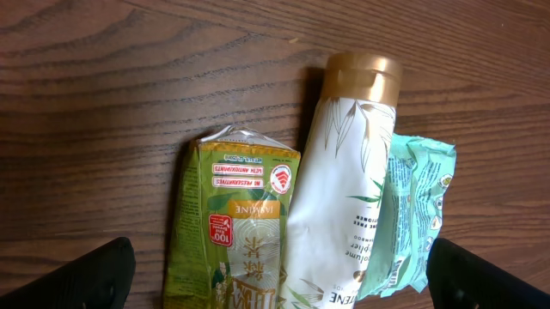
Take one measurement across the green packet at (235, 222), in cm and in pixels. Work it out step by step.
Physical size ≈ 5.7 cm
Endpoints: (176, 213), (284, 231)
Size in the image = √((284 − 176)² + (231 − 213)²) = 109 px
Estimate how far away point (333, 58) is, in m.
0.17
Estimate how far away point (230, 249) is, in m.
0.13
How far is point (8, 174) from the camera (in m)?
0.13
